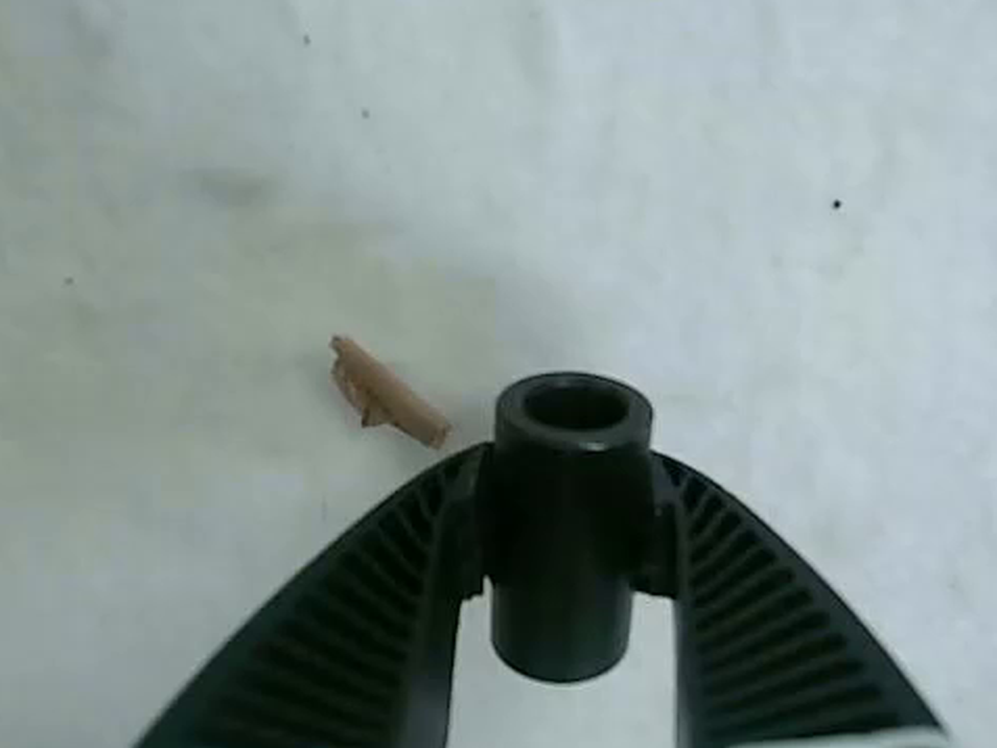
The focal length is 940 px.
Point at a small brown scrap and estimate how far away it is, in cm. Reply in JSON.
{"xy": [383, 400], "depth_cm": 14.0}
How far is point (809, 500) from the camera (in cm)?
14.9
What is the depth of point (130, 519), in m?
0.145
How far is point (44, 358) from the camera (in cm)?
14.1
